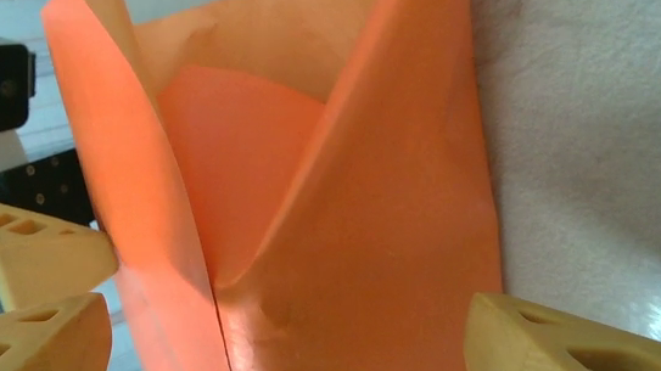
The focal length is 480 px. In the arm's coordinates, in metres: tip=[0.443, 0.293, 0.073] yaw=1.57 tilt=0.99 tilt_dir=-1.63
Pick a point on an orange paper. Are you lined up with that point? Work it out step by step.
Orange paper: at (318, 204)
Spot straight below the gripper: (287, 314)
Offset right in the image ≈ 0.003 m
Offset up in the image ≈ 0.025 m
Image right, in the arm's axes = (cos(yaw), sin(yaw)) = (cos(1.57), sin(1.57)) = (0.001, 1.000)
Image up, in the arm's axes = (-sin(yaw), cos(yaw)) = (-1.000, 0.001)
Move = offset right · image right + offset up · image up = 0.003 · (0.001, 1.000) + 0.025 · (-1.000, 0.001) = (-0.025, 0.003) m
Target = tip + move = (0.443, 0.293) + (-0.025, 0.003) = (0.418, 0.296) m
Length of the move = √((-0.025)² + 0.003²) = 0.025 m
Lined up (within 0.02 m)? 0.025 ≥ 0.02, so no
